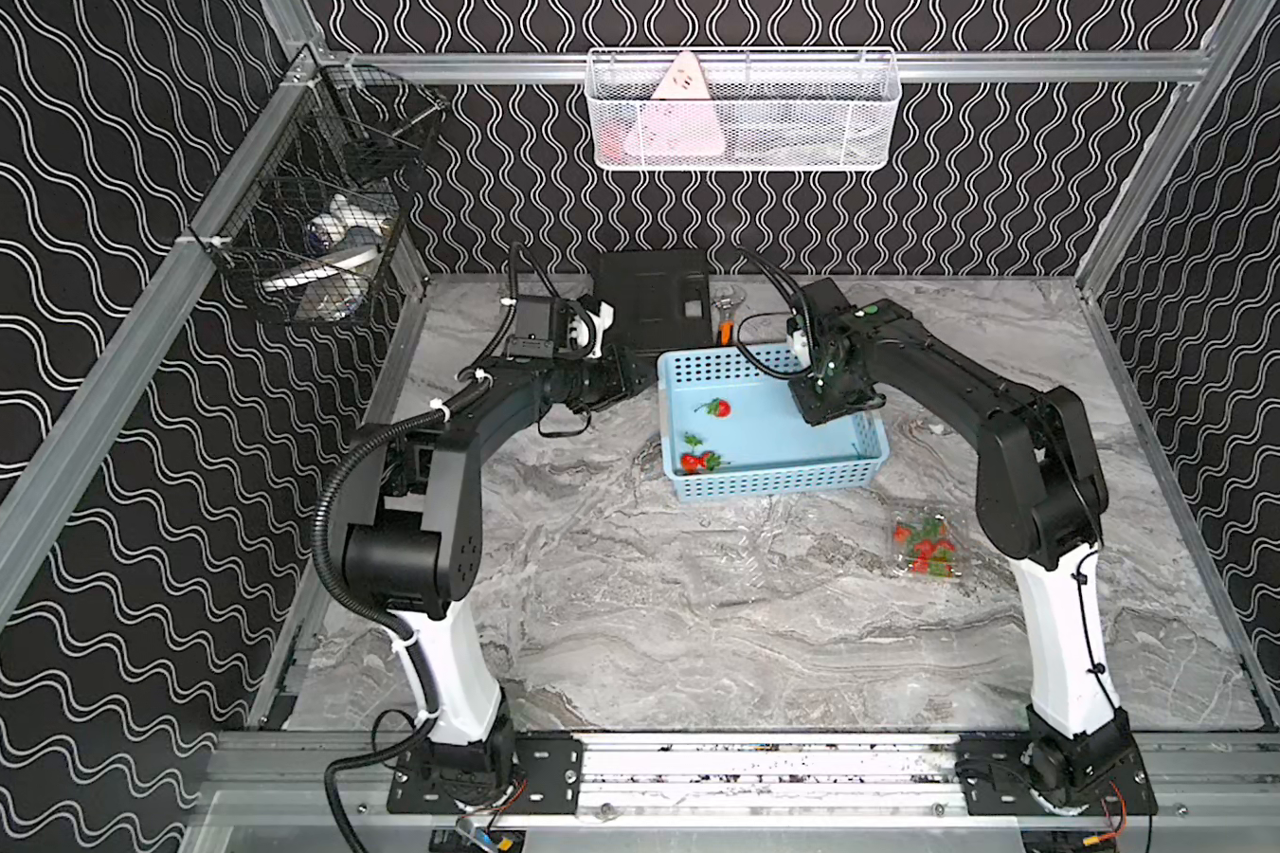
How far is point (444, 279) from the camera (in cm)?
126.2
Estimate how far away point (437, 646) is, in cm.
56.7
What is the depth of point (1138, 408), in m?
1.118
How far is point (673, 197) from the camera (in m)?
1.152
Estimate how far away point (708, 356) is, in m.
1.029
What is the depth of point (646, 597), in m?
0.884
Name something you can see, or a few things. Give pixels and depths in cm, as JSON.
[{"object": "white items in mesh basket", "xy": [342, 244], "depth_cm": 87.3}, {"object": "black wire mesh basket", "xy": [311, 233], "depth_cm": 84.9}]
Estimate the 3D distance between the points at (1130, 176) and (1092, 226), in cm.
10.5
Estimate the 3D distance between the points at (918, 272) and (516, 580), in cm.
83.8
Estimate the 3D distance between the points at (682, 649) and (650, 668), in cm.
4.3
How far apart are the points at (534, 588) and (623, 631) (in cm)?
12.8
